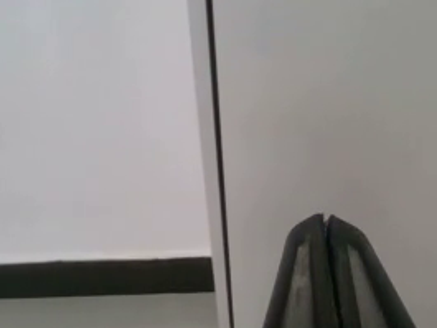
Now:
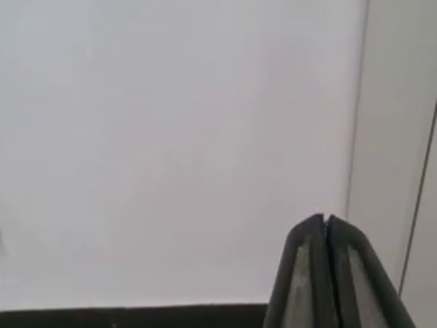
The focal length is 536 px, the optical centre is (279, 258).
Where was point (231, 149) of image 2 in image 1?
[39, 62]
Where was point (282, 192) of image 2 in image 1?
[122, 121]
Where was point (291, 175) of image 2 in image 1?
[128, 98]
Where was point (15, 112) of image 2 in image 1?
out of view
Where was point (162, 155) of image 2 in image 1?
out of view
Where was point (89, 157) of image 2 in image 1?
out of view
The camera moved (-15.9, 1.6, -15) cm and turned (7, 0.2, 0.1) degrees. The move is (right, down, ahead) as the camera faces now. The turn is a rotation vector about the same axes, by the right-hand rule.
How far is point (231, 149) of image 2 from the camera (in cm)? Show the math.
Match in image 1: (39, 62)
Lens distortion: small
Without the rotation = (39, 62) rotated by (-7, -0.2, -0.1) degrees = (45, 134)
Shift in x = 45 - 231 = -186 px
Pixels from centre = 45 - 279 = -234 px
Depth = (focal length * move right - pixels from centre * move ahead) / shift = (536 * (-15.9) - (-234) * (-15)) / (-186) = (-8522.4 - 3510) / (-186) = -12032.4 / (-186) = 64.7 cm
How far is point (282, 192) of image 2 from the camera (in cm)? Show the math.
Match in image 1: (122, 121)
Lens distortion: small
Without the rotation = (122, 121) rotated by (-7, -0.2, -0.1) degrees = (123, 189)
Shift in x = 123 - 282 = -159 px
Pixels from centre = 123 - 279 = -156 px
Depth = (focal length * move right - pixels from centre * move ahead) / shift = (536 * (-15.9) - (-156) * (-15)) / (-159) = (-8522.4 - 2340) / (-159) = -10862.4 / (-159) = 68.3 cm
